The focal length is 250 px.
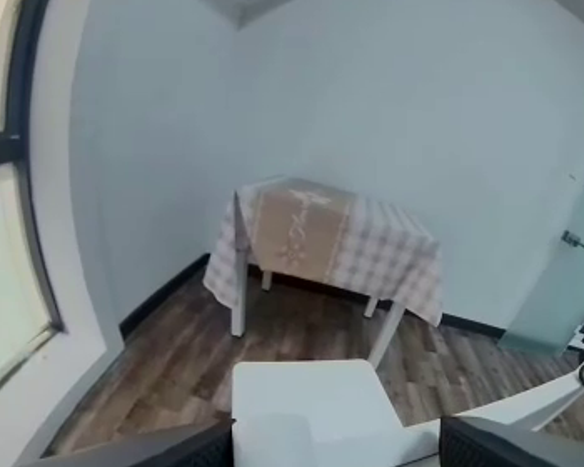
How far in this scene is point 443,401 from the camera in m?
0.927

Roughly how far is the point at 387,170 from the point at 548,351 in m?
2.107

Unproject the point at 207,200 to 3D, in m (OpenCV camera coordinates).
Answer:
(-0.552, -0.222, 1.711)

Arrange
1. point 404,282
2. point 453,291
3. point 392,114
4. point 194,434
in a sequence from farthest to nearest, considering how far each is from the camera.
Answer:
point 453,291, point 392,114, point 404,282, point 194,434

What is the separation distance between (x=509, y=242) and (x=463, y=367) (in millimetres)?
931

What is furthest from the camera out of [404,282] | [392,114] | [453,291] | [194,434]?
[453,291]

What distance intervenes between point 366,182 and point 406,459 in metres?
1.522

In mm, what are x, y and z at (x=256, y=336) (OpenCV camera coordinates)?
(-202, 525, 1254)

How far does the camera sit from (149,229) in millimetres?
1185

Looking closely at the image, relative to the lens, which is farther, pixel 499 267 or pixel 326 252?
pixel 499 267

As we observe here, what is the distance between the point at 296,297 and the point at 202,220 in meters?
0.806

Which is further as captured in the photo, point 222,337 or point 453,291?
point 453,291

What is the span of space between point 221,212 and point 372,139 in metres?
1.034

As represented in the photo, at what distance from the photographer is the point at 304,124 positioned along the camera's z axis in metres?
1.476

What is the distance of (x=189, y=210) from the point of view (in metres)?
1.520

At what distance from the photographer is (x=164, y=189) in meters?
1.238

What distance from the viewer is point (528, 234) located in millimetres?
1302

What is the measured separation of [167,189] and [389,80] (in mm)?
1289

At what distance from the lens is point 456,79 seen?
121.5 cm

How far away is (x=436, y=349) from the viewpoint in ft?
4.317

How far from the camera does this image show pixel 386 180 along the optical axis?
145.1 cm

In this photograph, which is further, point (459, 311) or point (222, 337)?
point (459, 311)

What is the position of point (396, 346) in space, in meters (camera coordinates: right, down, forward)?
(0.618, 0.665, 1.315)
